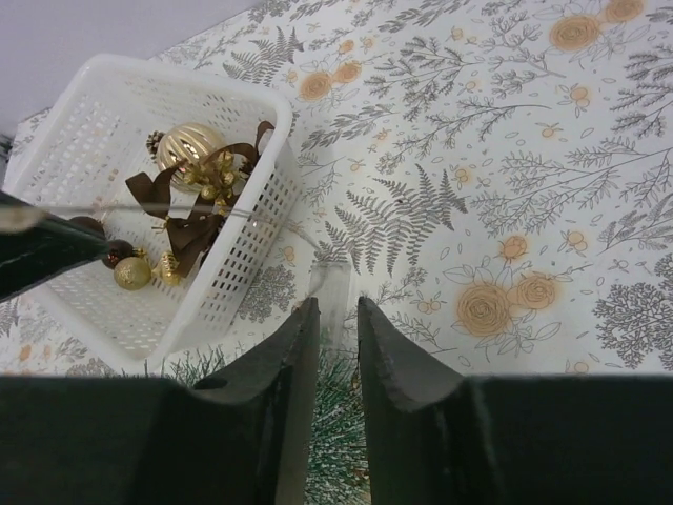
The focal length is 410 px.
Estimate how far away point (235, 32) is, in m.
0.568
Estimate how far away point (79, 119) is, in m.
0.502
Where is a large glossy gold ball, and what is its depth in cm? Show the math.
Position in the image: (131, 270)
Opposite edges: (114, 273), (150, 273)
Apparent span = 150 - 114 = 36 px
Real span ≈ 3.8 cm
Depth = focal length · real span / apparent span = 410 · 3.8 / 36 = 43.3 cm
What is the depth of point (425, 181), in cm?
38.3
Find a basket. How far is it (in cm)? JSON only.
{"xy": [87, 147], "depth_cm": 52.0}
